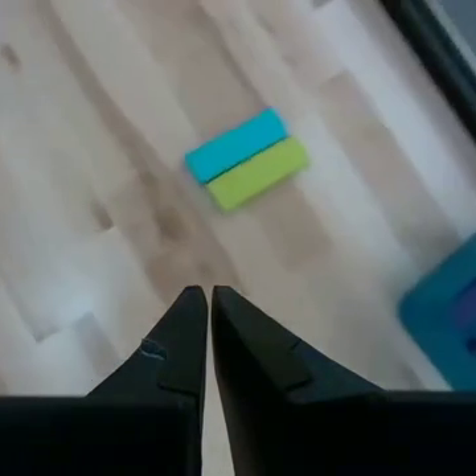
Q1. How long would the yellow-green block at (251, 177) be if I held it up to a ruler, in metres? Round it.
A1. 0.08m

Q2. Is the cyan-blue block at (261, 132)'s width under 0.01m? Reply YES or NO.
A2. NO

Q3. Is the yellow-green block at (251, 177)'s width under 0.036m? Reply YES or NO.
A3. YES

